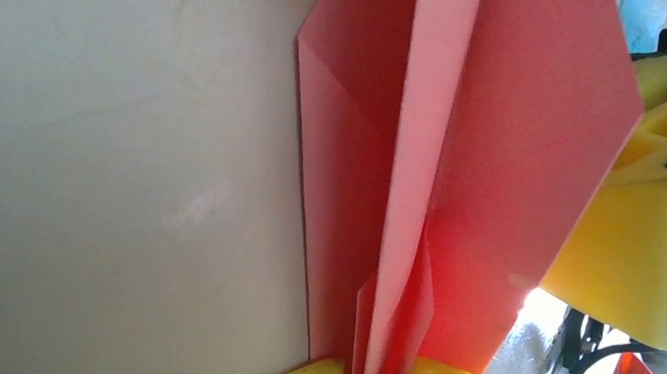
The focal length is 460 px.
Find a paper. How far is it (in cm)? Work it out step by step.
Position in the image: (471, 103)
Edges: (305, 212), (586, 202)
Apparent size = √((586 - 305)² + (212 - 202)²) = 281 px
Real size ≈ 4.8 cm
Depth = focal length · real size / apparent size = 460 · 4.8 / 281 = 7.9 cm
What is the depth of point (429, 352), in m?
0.096
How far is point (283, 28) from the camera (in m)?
0.068
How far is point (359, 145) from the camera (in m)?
0.079
